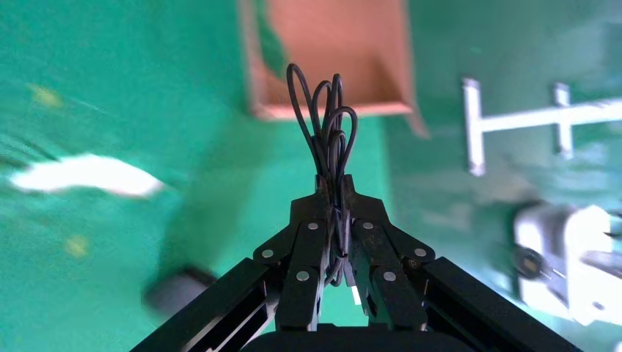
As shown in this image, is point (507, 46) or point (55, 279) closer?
point (55, 279)

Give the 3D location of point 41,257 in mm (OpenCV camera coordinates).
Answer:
(-223, 64, 260)

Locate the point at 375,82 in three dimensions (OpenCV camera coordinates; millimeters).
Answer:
(82, -129, 423)

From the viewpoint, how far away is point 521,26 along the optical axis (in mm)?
629

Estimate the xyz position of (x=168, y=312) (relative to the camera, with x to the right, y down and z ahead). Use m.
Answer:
(-0.141, 0.129, 0.309)

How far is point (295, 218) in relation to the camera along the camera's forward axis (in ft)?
0.397

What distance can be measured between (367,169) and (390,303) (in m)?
0.353

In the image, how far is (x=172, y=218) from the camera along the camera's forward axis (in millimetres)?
309

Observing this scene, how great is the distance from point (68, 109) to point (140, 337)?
214 millimetres

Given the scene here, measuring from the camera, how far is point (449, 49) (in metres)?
0.532

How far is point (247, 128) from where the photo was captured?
0.342 meters

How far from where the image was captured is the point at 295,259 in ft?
0.317

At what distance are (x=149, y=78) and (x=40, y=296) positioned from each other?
0.206 m

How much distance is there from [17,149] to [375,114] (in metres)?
0.361

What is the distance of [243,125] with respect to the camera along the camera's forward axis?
0.340 m

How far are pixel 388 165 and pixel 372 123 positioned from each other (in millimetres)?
63

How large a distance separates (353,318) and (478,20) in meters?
0.543

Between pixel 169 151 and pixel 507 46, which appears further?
pixel 507 46

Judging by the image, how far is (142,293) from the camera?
297mm

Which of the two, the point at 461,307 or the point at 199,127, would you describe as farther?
the point at 199,127

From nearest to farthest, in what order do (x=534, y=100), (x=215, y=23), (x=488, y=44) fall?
(x=215, y=23) → (x=488, y=44) → (x=534, y=100)

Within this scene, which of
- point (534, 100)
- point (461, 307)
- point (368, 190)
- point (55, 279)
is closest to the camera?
point (461, 307)

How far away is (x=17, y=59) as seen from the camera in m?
0.250
